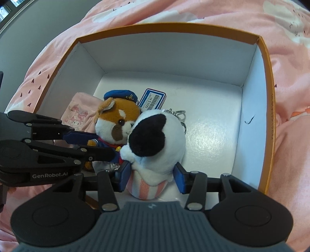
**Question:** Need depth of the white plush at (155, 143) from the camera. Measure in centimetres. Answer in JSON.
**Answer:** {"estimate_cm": 11.6}

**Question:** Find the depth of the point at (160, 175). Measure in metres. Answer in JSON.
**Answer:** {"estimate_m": 0.128}

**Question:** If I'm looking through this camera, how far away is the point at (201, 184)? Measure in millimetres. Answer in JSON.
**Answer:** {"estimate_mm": 80}

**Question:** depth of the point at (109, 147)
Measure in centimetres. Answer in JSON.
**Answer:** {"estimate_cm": 17.8}

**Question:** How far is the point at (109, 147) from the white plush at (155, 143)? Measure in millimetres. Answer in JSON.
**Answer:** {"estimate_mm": 85}

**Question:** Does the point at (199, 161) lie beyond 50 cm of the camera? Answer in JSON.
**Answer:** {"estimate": false}

